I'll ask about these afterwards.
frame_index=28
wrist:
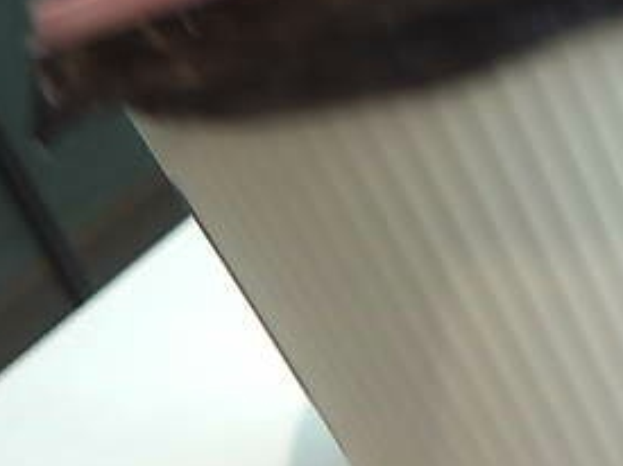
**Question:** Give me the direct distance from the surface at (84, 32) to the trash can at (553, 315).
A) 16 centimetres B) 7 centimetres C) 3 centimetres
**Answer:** A

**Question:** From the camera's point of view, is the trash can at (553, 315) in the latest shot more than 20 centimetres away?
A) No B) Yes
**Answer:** B

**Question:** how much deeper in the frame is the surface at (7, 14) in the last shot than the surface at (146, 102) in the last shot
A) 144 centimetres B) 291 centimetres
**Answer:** B

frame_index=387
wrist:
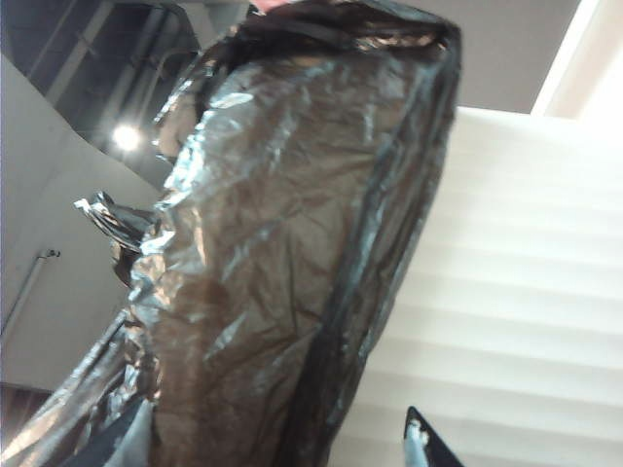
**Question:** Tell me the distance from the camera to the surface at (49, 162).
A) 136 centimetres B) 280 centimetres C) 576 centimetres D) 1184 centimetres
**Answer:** B

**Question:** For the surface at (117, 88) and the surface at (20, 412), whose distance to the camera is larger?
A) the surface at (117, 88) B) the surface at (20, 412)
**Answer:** A

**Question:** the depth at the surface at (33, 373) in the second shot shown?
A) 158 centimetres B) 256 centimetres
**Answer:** B

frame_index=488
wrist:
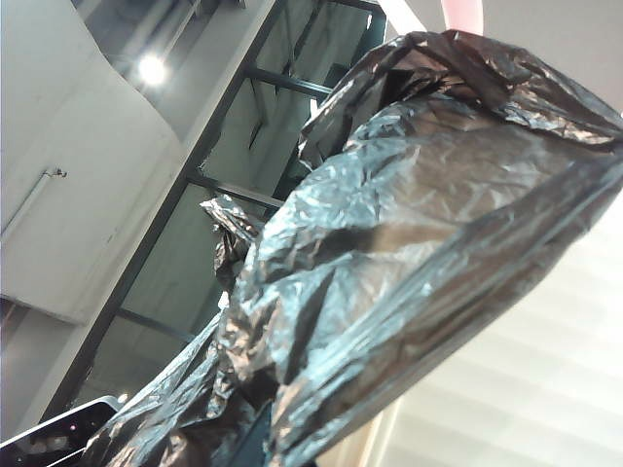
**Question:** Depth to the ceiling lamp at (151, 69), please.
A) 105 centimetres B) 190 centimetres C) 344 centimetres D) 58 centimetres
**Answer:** C

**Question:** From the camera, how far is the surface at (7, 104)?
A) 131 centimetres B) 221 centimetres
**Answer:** B

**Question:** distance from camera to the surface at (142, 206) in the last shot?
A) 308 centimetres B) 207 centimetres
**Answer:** A

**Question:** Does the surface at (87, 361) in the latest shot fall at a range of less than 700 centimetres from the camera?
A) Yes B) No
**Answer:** A

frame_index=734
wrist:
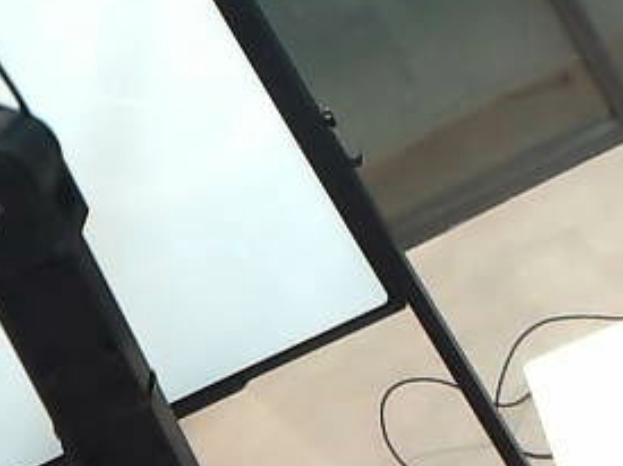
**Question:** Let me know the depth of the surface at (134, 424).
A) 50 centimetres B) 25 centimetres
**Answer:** A

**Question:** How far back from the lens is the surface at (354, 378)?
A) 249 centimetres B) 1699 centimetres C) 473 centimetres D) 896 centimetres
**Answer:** A

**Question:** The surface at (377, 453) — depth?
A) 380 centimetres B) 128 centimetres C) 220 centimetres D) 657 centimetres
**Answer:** C

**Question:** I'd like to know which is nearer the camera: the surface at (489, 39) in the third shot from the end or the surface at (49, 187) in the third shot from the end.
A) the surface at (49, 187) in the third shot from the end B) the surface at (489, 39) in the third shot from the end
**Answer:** B

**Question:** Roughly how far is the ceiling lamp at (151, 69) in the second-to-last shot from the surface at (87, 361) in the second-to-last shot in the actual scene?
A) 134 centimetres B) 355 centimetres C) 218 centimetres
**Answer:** C

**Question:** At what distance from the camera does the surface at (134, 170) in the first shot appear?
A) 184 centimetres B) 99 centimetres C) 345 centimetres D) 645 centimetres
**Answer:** C

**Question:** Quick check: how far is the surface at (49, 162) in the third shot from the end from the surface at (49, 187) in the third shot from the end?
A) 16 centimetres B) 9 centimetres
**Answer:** A

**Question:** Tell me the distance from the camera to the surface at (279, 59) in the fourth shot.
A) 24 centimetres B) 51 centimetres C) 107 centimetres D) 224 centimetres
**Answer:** C

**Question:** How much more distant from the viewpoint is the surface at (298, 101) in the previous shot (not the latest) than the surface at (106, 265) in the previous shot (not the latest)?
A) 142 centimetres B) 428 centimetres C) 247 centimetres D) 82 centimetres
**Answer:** A

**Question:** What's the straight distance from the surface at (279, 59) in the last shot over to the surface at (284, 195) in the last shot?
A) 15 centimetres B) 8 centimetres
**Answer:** A

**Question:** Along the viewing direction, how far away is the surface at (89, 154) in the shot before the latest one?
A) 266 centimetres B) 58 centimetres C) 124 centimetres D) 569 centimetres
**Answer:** A

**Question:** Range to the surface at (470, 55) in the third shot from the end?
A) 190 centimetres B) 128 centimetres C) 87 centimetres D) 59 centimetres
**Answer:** D

